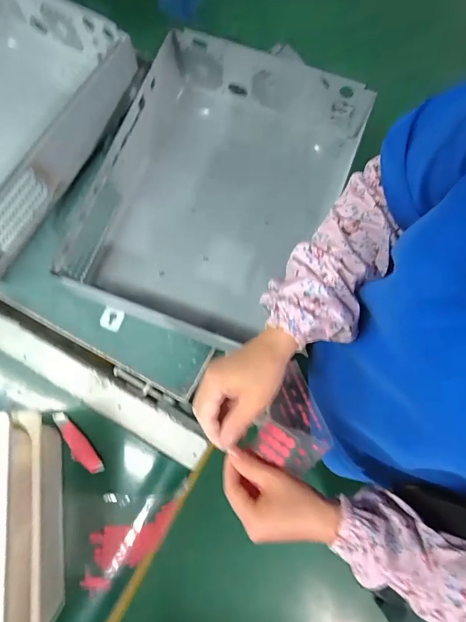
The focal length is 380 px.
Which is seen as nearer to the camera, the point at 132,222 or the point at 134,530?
the point at 134,530

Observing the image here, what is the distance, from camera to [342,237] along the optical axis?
362 millimetres

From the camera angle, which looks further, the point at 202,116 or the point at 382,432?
the point at 202,116

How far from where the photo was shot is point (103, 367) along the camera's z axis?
0.585 metres

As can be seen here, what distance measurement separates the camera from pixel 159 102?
24.57 inches

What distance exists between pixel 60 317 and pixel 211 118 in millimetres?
428

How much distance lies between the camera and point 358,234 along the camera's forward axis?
1.209 ft

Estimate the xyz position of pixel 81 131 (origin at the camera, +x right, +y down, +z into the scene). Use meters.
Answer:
(-0.230, -0.273, 0.584)

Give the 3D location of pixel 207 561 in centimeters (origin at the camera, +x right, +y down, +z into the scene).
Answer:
(-9.0, 88.3, 135.6)

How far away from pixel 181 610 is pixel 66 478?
107.3cm

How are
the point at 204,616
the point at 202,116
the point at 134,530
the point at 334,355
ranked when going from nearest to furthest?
1. the point at 334,355
2. the point at 134,530
3. the point at 202,116
4. the point at 204,616

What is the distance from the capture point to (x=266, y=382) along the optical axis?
1.128ft

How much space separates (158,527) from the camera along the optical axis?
1.847ft

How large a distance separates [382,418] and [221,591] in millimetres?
1377

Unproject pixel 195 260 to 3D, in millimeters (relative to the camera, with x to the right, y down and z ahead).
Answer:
(-61, -82, 618)

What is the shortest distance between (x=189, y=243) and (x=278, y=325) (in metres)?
0.317

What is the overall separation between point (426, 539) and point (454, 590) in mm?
36

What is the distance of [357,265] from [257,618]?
154.3 cm

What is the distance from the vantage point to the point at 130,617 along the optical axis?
3.964ft

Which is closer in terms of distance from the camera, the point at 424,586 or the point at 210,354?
the point at 424,586

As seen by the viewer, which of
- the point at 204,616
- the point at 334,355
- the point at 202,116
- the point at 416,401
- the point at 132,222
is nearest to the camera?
the point at 416,401

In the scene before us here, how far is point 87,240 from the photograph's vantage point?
1.907ft

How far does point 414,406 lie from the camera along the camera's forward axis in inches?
11.51
